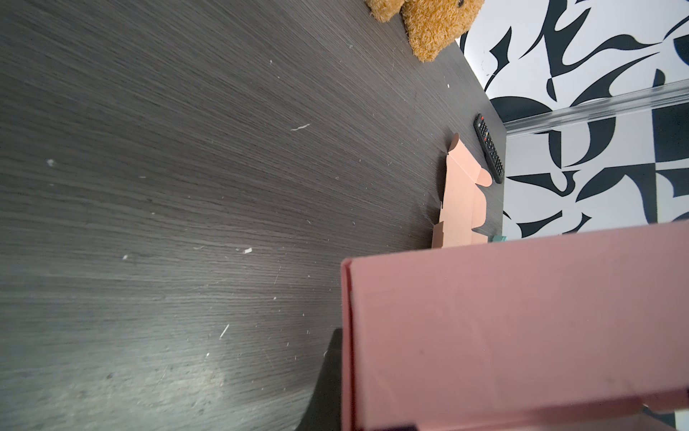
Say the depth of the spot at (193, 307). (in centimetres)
Roughly 17.0 cm.
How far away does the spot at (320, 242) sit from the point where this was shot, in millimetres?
Somewhere near 246 mm.
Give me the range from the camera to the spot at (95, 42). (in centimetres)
Maybe 13.9 cm.
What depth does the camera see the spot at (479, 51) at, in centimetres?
55.8 cm or so.
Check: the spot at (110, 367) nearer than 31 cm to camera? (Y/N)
Y
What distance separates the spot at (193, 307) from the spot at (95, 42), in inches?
Somewhere around 6.4 in.
